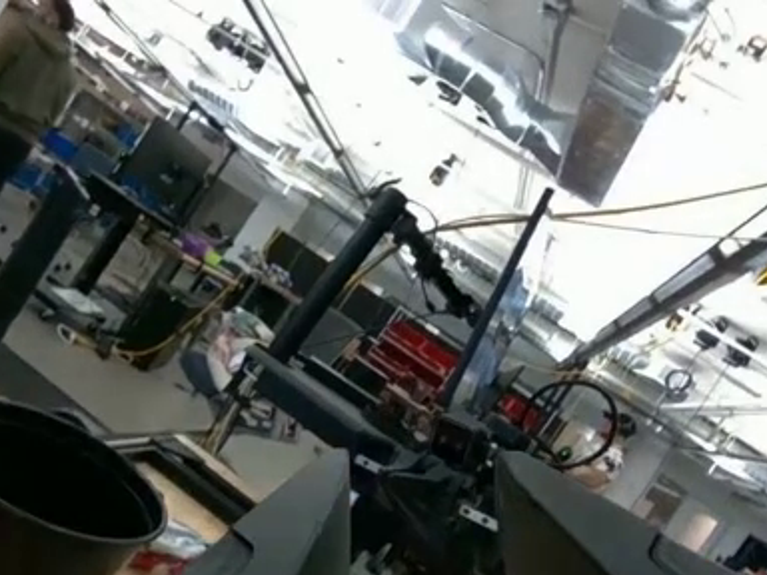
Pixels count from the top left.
**Estimate the distance between the fingertips and the black bucket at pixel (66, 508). (Unit: cm) A rough figure will do. Number only.**
41

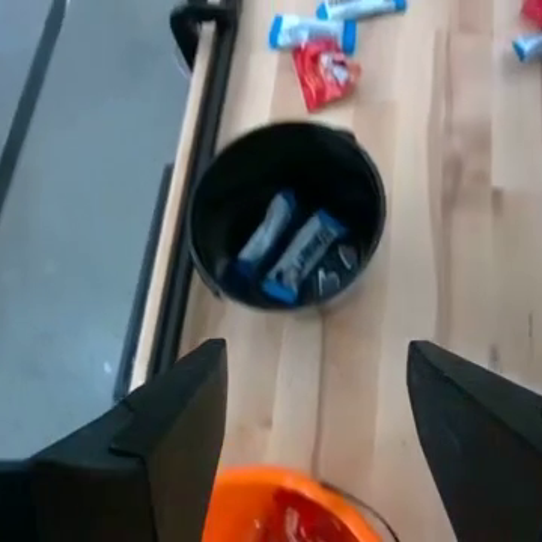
**Estimate the distance between the fingertips and the round black bucket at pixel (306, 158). (Unit: cm) A rough figure will do. Number only.**
32

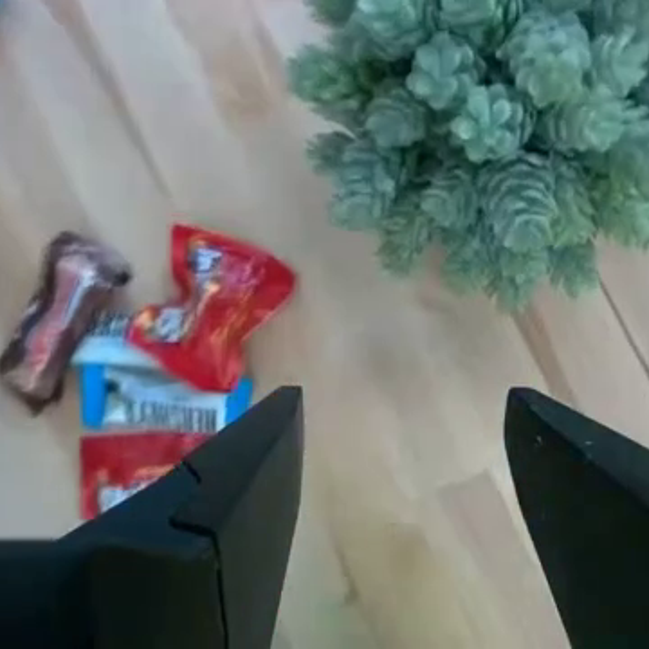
**Estimate the distance between the fingertips and the dark brown candy bar at pixel (85, 271). (Unit: cm) A rough figure will do. Number only.**
25

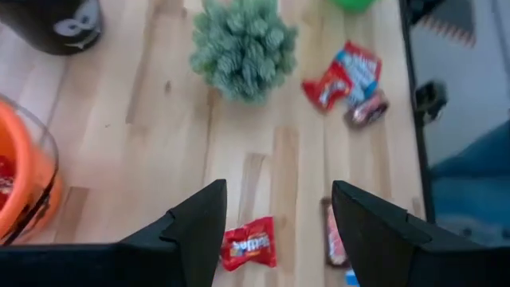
**Estimate the distance between the fingertips and the red candy at pixel (249, 240). (Unit: cm) A rough figure will do. Number only.**
25

